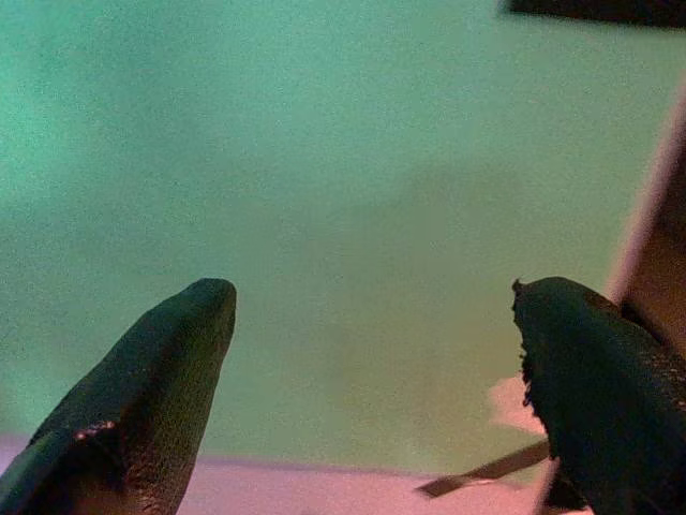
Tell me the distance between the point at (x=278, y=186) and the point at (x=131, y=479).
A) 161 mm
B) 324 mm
A) 161 mm
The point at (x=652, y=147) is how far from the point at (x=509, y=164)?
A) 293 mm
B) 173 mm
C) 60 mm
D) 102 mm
C) 60 mm
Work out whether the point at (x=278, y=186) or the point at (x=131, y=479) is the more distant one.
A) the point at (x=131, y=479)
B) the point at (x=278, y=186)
B) the point at (x=278, y=186)
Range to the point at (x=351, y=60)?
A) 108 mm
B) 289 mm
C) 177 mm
C) 177 mm
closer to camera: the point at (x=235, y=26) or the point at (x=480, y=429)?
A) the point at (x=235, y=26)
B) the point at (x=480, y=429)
A) the point at (x=235, y=26)
